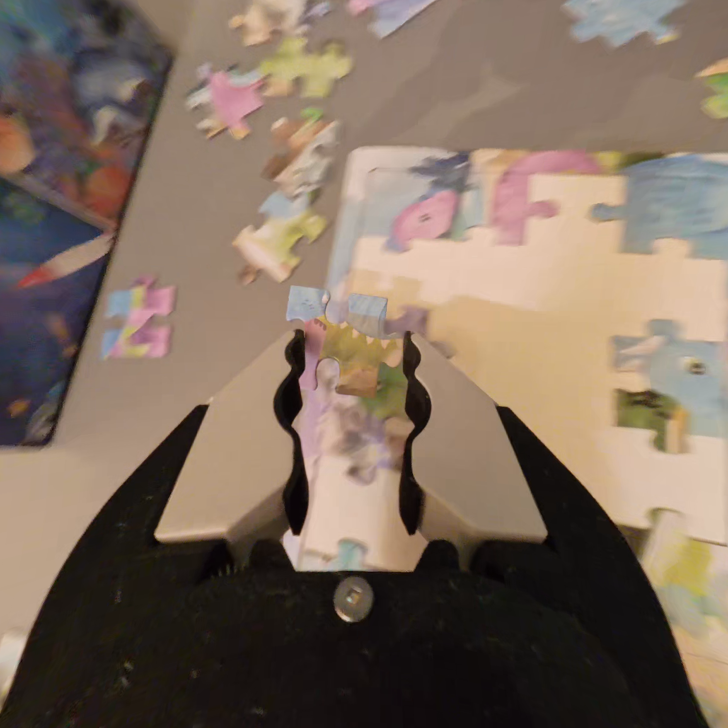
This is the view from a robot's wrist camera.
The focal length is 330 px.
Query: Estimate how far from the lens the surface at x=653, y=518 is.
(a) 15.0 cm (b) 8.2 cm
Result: a
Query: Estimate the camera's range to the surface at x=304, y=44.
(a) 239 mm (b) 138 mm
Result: a
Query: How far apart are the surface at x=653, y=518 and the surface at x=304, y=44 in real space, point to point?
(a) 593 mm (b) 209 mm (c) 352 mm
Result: c
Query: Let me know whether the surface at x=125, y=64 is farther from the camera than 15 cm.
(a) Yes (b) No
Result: a
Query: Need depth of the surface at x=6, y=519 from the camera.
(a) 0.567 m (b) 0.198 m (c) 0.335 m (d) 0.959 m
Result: b
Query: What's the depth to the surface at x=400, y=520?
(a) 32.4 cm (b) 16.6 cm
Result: b
